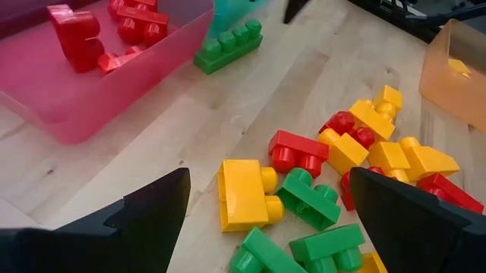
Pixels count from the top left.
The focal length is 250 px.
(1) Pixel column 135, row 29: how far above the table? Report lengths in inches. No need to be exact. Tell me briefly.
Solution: Its height is 1in.
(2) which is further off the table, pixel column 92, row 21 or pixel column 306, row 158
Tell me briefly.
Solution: It's pixel column 92, row 21.
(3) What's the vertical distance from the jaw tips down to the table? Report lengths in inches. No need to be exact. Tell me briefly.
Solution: The drop is 6in.
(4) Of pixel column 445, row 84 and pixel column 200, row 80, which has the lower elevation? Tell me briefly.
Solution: It's pixel column 200, row 80.
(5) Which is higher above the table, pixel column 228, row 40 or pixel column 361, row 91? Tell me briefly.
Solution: Pixel column 228, row 40 is higher.
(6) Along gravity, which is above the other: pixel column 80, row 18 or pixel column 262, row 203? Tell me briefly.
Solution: Pixel column 80, row 18 is higher.
